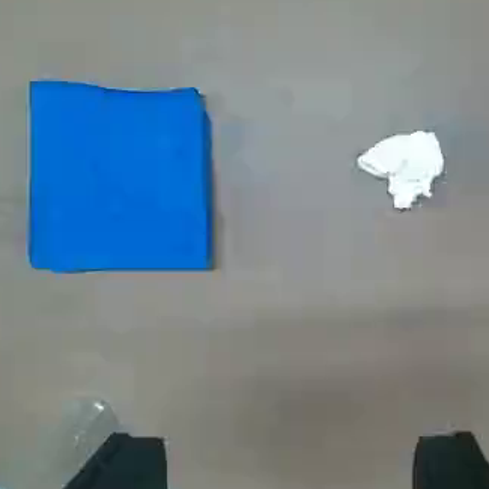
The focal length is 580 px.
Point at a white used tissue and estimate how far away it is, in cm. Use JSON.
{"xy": [408, 158], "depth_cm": 61.2}
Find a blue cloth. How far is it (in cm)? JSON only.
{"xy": [121, 169], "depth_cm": 58.6}
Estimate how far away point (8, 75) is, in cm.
60.0
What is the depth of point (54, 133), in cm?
58.0
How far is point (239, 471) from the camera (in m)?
0.645
